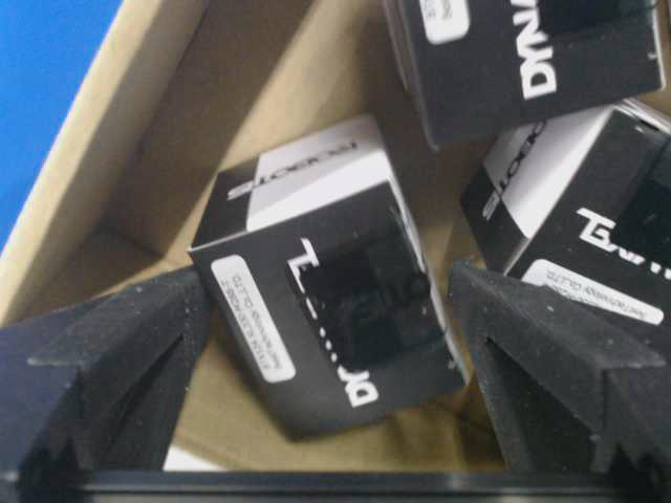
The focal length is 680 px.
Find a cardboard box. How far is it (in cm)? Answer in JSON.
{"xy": [306, 252], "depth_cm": 15.3}
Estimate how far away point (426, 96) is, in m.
0.134
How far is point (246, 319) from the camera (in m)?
0.162
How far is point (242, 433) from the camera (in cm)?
17.2
